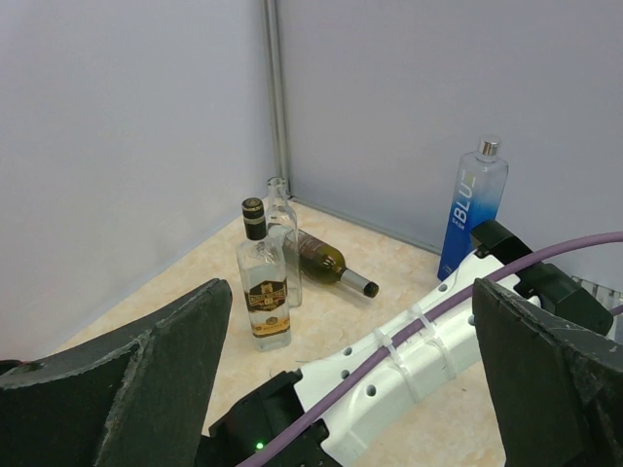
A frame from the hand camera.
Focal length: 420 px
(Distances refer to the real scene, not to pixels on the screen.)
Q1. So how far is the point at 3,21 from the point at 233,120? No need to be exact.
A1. ~436 mm

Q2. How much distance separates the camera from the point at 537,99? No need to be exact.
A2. ~681 mm

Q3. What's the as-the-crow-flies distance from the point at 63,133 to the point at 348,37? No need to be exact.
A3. ~534 mm

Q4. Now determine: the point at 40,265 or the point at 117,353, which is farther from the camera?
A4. The point at 40,265

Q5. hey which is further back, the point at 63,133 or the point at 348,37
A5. The point at 348,37

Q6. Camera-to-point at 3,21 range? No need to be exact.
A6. ~562 mm

